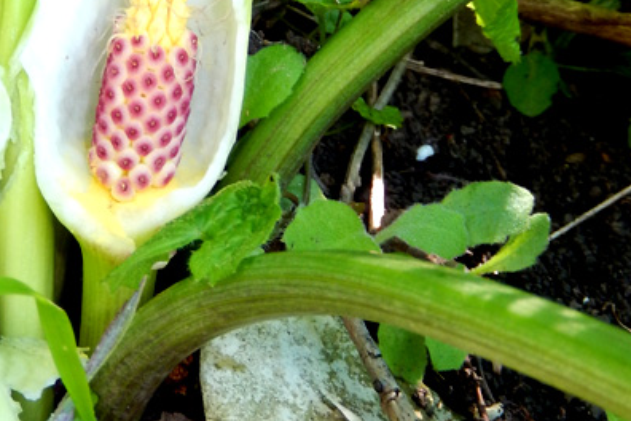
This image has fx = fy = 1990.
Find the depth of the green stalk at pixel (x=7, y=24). approximately 27.4 cm
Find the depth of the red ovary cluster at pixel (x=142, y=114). approximately 27.1 cm
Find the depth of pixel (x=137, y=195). approximately 27.5 cm
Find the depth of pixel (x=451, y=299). approximately 23.6 cm
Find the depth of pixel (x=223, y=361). approximately 29.1 cm
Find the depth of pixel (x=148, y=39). approximately 27.2 cm
